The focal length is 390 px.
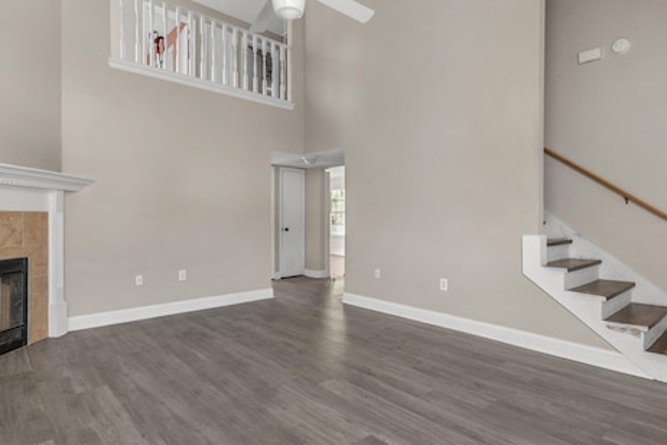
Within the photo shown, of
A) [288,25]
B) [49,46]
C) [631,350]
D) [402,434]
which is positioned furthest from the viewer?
[288,25]

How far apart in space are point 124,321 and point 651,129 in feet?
17.7

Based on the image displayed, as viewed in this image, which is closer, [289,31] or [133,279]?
[133,279]

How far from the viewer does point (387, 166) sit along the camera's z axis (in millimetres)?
4522

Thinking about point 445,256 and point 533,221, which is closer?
point 533,221

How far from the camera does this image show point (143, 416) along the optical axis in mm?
2186

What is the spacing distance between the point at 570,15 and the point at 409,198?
7.96 ft

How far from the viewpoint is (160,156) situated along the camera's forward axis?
168 inches

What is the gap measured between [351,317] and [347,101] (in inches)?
106

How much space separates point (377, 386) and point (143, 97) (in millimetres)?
3722

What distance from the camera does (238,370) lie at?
284cm

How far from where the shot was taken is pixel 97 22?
3753 mm

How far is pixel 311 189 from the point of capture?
717cm

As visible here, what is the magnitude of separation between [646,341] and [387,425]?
2.08 metres

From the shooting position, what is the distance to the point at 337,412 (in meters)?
2.27

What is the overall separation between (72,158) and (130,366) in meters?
2.13

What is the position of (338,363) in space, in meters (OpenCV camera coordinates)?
(0.03, 1.07, 3.00)

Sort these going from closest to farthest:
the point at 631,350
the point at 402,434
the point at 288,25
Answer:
the point at 402,434, the point at 631,350, the point at 288,25

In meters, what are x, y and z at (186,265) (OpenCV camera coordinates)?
(-1.74, 0.50, 4.52)

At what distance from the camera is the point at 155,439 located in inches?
77.6

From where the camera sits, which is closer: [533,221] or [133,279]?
[533,221]

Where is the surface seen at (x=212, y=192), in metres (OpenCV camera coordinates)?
(-1.50, -0.37, 4.73)

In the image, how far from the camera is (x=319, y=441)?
1987 millimetres
